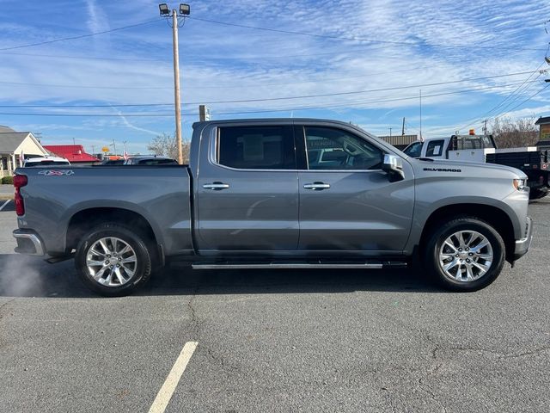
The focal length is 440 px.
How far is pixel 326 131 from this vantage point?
16.4ft

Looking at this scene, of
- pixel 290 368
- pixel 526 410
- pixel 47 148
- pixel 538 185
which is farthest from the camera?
pixel 47 148

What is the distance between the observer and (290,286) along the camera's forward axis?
17.4 ft

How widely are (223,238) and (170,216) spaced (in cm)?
64

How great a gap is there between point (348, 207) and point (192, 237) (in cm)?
175

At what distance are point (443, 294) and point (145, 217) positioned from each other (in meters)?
3.41

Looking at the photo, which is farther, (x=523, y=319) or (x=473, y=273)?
(x=473, y=273)

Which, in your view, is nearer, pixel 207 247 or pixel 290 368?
pixel 290 368

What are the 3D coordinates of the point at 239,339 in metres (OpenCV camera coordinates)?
(-0.31, 1.16, 3.87)

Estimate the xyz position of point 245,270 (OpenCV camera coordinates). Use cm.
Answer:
(-40, 86, 596)

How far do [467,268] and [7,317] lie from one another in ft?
16.1

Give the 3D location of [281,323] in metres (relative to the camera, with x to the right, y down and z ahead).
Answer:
(0.06, 1.11, 4.19)

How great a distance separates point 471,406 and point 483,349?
0.87 metres

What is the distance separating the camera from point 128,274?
4992mm

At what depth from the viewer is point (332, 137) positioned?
5.00 m

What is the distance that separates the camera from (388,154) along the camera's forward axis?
4.84 metres

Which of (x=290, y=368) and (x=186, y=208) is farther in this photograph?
(x=186, y=208)

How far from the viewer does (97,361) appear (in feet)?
11.5

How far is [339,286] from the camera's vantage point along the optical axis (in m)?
5.23

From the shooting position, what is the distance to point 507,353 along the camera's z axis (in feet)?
11.5

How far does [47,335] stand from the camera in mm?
4047

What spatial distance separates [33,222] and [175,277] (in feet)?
5.93

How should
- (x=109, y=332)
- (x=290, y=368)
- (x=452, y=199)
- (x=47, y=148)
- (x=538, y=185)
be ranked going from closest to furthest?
(x=290, y=368)
(x=109, y=332)
(x=452, y=199)
(x=538, y=185)
(x=47, y=148)
